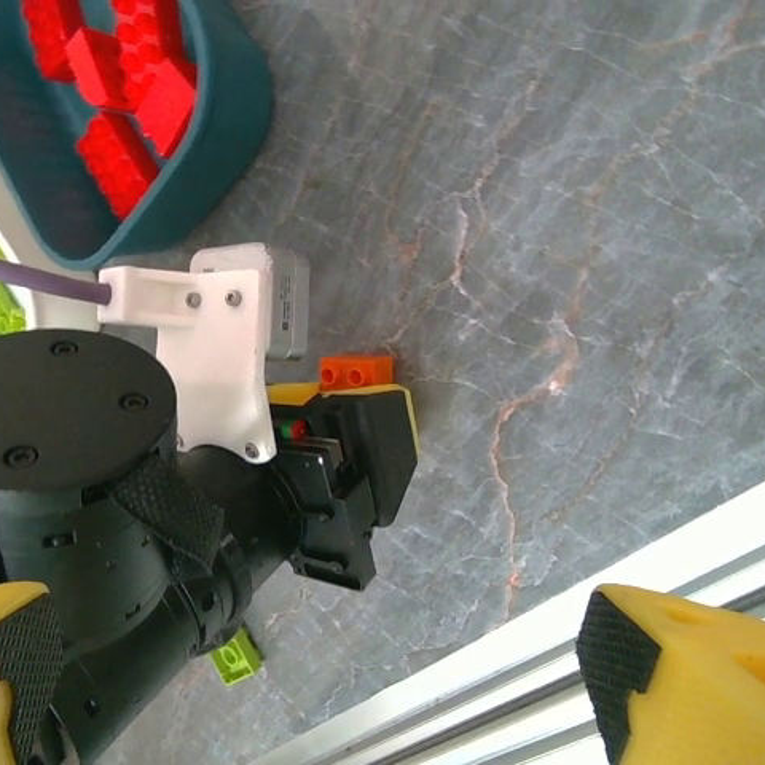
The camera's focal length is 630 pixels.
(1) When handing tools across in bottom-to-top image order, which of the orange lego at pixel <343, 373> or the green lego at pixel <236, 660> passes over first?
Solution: the green lego
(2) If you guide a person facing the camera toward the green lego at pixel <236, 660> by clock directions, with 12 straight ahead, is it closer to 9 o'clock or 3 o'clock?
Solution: 3 o'clock
